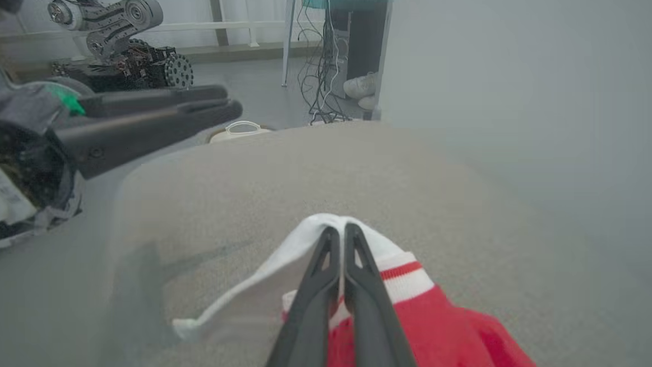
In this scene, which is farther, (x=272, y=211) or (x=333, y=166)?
(x=333, y=166)

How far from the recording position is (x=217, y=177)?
408mm

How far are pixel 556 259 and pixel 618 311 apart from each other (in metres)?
0.067

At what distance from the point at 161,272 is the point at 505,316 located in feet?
1.021

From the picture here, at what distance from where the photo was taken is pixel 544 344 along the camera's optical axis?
19.0cm

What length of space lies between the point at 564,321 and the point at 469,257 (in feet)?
0.298

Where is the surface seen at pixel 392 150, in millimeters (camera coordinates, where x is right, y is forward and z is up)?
(119, 496, 58)

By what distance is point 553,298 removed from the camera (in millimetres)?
227

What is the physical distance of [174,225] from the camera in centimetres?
31.6

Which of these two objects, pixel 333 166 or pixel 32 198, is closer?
pixel 32 198

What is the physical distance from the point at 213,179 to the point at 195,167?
0.046m

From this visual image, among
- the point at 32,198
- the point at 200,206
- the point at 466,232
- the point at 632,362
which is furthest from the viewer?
the point at 200,206

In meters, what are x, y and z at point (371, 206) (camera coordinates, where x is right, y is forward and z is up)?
(0.057, 0.344, -0.030)

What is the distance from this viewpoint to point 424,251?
0.906ft

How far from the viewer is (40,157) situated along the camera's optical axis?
4.06 inches

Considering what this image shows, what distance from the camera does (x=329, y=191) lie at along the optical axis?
0.375 m

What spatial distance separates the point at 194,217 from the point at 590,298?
41.8cm

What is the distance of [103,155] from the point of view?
11.5 centimetres

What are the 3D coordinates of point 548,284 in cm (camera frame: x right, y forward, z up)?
(21.0, 24.0, -9.5)

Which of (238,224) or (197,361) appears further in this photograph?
(238,224)

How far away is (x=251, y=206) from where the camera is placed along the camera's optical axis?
1.141ft

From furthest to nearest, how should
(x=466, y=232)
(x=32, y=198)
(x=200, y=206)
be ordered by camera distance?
(x=200, y=206), (x=466, y=232), (x=32, y=198)

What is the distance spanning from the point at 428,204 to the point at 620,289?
206mm
